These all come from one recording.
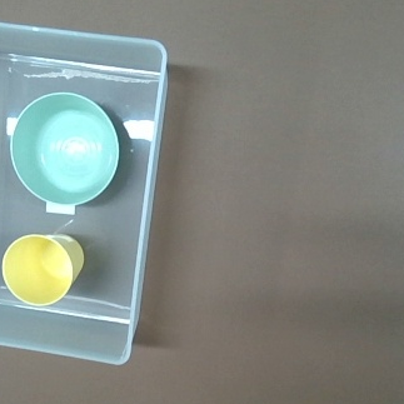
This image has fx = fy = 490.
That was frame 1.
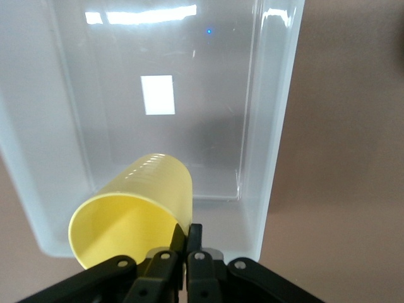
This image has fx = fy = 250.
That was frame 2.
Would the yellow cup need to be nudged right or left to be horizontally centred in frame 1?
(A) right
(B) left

A

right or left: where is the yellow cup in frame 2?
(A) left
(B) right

A

